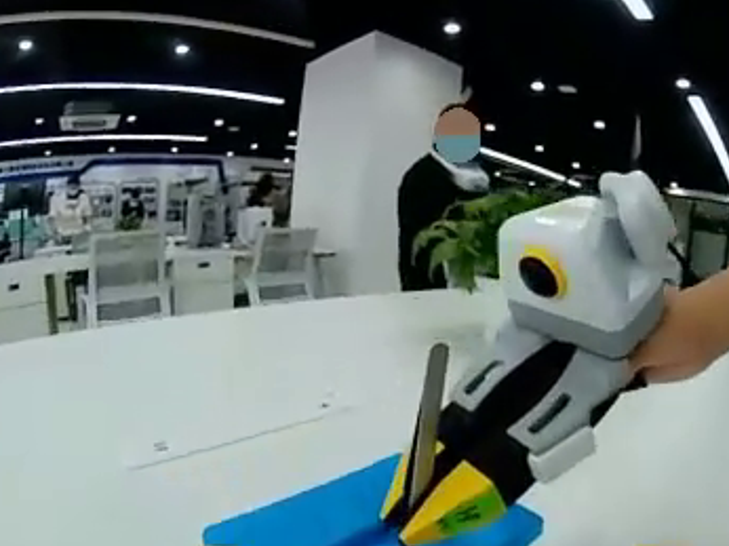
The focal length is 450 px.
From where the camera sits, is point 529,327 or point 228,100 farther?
point 228,100

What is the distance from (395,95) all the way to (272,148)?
3165 millimetres

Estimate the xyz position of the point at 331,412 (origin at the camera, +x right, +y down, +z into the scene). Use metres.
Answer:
(-0.039, 0.156, 0.488)

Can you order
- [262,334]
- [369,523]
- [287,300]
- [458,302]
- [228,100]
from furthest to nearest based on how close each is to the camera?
[228,100] > [287,300] > [458,302] > [262,334] > [369,523]

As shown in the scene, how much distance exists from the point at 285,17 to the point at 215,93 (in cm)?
166.7

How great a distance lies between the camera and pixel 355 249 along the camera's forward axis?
3.28 m

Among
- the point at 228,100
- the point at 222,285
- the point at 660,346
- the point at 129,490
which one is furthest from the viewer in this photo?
the point at 228,100

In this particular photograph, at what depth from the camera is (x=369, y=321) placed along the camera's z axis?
0.96 m

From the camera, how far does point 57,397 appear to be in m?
0.47

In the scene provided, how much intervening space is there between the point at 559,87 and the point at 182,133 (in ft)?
15.73

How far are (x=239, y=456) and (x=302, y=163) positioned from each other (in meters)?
3.71

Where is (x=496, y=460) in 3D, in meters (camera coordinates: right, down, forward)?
(0.055, 0.079, 0.170)

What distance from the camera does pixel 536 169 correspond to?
5.29 meters

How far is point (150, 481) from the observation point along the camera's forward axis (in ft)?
1.06

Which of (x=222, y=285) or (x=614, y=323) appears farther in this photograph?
(x=222, y=285)

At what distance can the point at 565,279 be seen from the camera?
0.589 ft

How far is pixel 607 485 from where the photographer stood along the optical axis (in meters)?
0.32

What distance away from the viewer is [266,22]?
350.6cm

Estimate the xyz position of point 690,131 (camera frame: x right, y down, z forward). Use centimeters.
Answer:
(352.0, -180.8, 387.0)

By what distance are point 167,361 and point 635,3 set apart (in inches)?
114.92

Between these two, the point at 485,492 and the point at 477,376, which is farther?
the point at 477,376

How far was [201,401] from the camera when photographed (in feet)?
1.63

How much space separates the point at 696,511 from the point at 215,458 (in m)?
0.45
